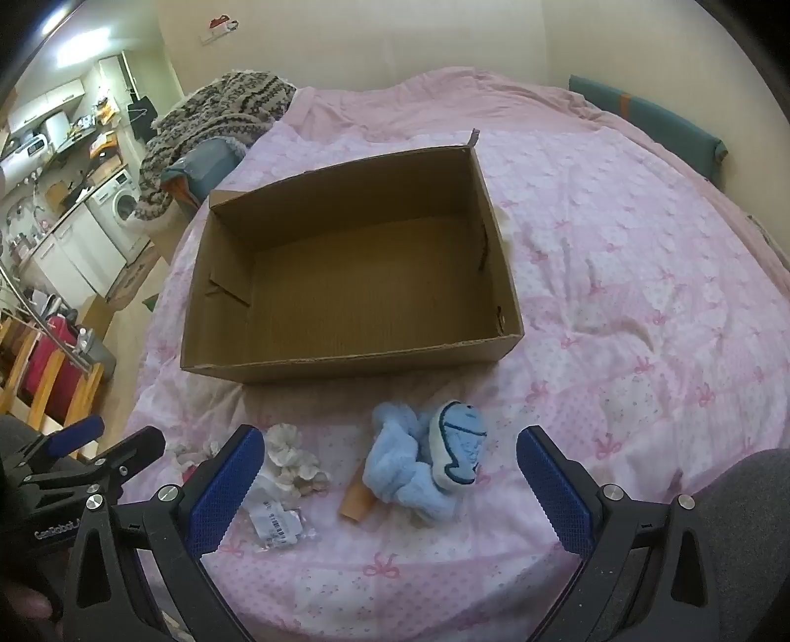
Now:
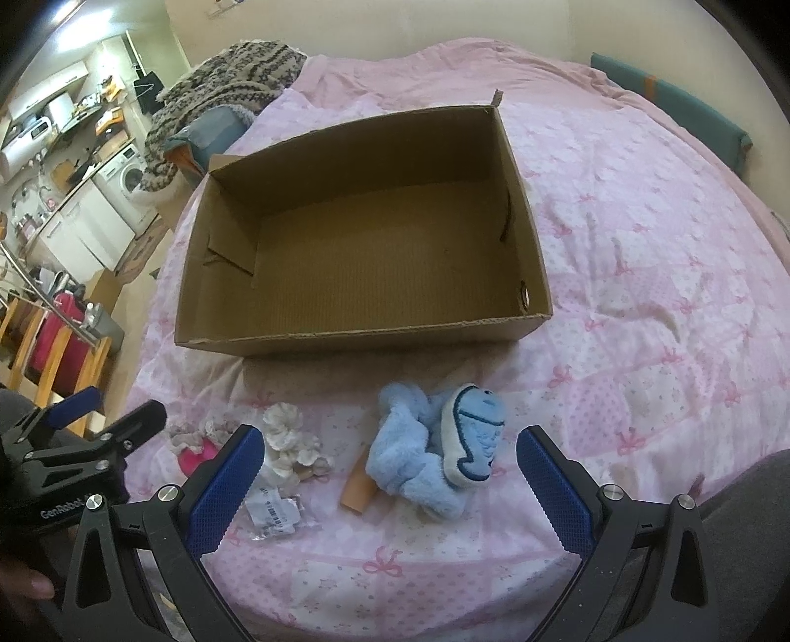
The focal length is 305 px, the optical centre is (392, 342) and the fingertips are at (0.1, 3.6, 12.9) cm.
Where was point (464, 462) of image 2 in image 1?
[451, 467]
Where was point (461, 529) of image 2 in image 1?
[451, 531]
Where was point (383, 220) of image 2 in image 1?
[370, 254]
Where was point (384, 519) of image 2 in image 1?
[380, 527]
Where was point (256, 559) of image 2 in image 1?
[260, 570]
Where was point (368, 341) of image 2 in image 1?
[360, 365]
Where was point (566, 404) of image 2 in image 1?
[543, 415]
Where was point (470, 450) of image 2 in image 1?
[455, 457]
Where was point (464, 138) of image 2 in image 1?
[443, 177]
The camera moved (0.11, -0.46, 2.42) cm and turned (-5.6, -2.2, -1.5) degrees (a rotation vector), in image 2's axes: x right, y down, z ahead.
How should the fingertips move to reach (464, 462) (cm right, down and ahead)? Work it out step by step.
In image 1: (451, 467)
Lens distortion: small
Without the rotation = (451, 467) rotated by (5.6, 2.2, 1.5) degrees = (458, 436)
Parallax in y = 436 − 462 = -26 px
Pixels from centre = 436 − 342 = 94 px
Depth = (focal length × move down − pixels from centre × move ahead) ÷ parallax = (305 × (-0.46) − 94 × 2.42) ÷ (-26) = (-140.3 − 227.48) ÷ (-26) = -367.78 ÷ (-26) = 14.1 cm
Right of the camera ≈ 3.6 cm
Down from the camera ≈ 6.0 cm
Offset = (right, down, depth) − fingertips = (3.6, 6.0, 14.1) − (0.1, 3.6, 12.9) = (3.5, 2.4, 1.2) cm
If I closed now, would that point be between the fingertips? no
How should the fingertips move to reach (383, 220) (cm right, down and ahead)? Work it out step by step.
In image 1: (370, 254)
Lens distortion: small
Without the rotation = (370, 254) rotated by (5.6, 2.2, 1.5) degrees = (384, 220)
Parallax in x = 384 − 383 = 1 px, too small to triangulate
Depth ≈ 29.6 cm
Right of the camera ≈ -0.9 cm
Down from the camera ≈ -12.6 cm
Offset = (right, down, depth) − fingertips = (-0.9, -12.6, 29.6) − (0.1, 3.6, 12.9) = (-1.0, -16.2, 16.7) cm
If I closed now, would that point be between the fingertips? no
